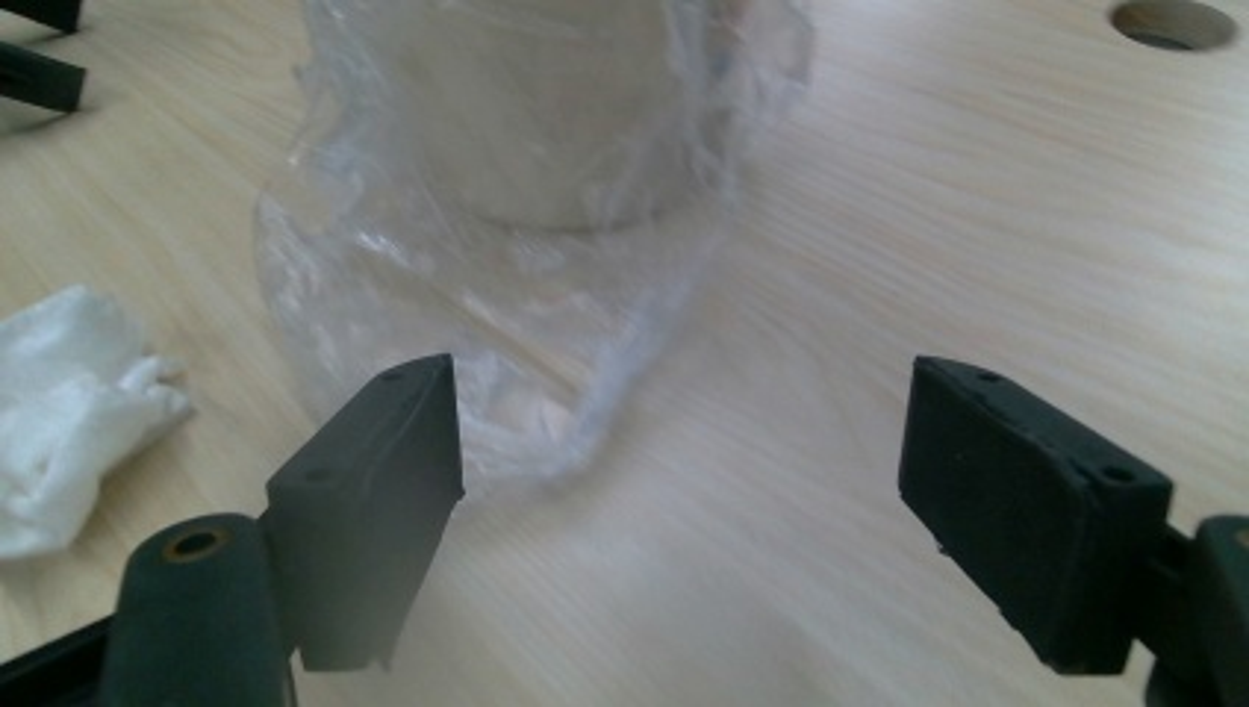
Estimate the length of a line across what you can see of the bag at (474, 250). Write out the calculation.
True size ≈ 17.1 cm
Opposite edges: (260, 250), (711, 250)
Apparent size = 711 − 260 = 451 px
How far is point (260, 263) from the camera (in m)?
0.239
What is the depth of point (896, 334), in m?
0.201
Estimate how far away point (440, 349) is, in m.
0.208
